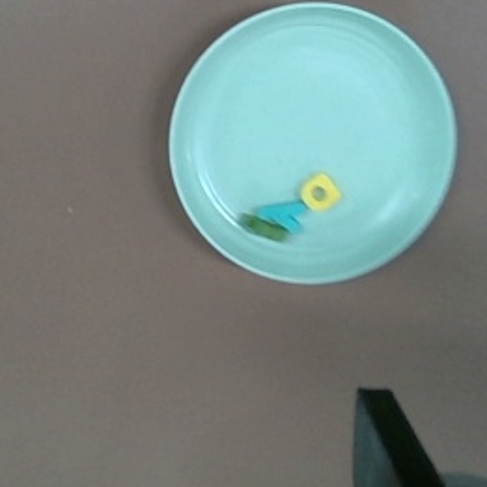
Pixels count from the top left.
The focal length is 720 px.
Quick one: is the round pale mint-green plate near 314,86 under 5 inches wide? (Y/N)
N
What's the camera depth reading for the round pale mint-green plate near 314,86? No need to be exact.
20 inches
